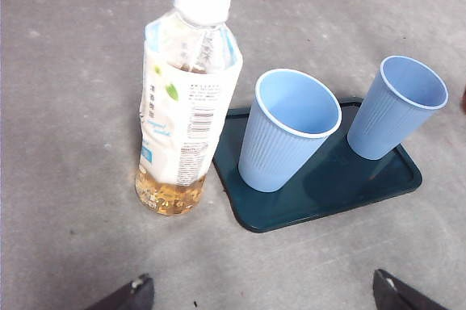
- How far are the fingers' ends from the bottle at column 192, row 58 in meters? Return JSON.
- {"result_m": 0.157}
- Work out how far left or right the tray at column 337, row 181 is from the claw. [meters] Return JSON. Positive means right.
- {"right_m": 0.087}
- How far vertically does the blue cup at column 392, row 102 sit from the gripper's forward line, in the gripper's own frame in meters? Return JSON. Use signs: + is up.
- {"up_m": 0.025}
- Does the blue cup at column 392, row 102 lie left or right of the jaws? Return JSON.
- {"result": "right"}
- From where this photo was taken, how far away is the tray in meters? Return JSON.
- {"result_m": 0.437}
